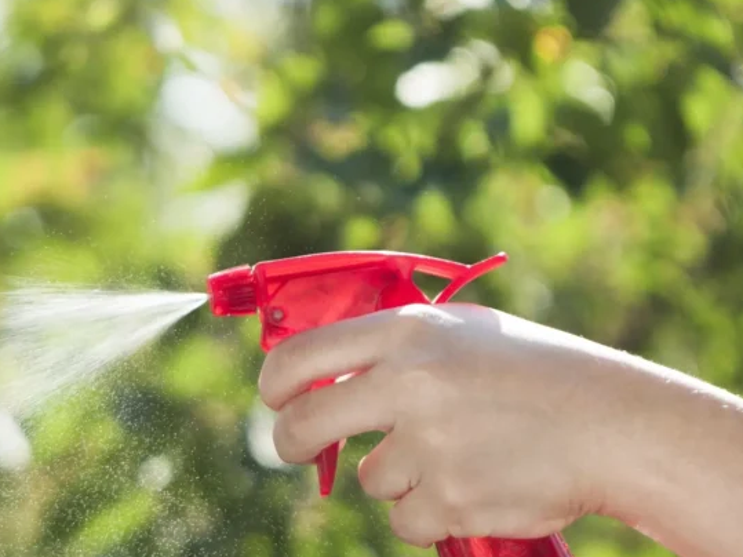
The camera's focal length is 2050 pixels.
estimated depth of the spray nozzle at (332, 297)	68.4 cm
